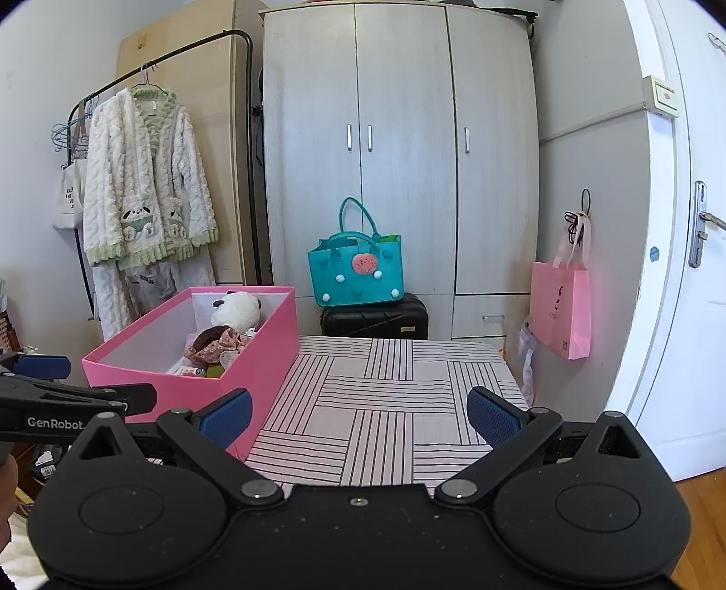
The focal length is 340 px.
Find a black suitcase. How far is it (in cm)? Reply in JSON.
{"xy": [374, 320], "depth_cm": 108.6}
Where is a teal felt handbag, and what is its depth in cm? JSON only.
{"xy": [356, 272], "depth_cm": 107.9}
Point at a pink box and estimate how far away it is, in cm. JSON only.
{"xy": [254, 354], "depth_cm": 35.8}
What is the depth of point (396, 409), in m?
0.414
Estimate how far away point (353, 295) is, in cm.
110.8
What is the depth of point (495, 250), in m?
1.218
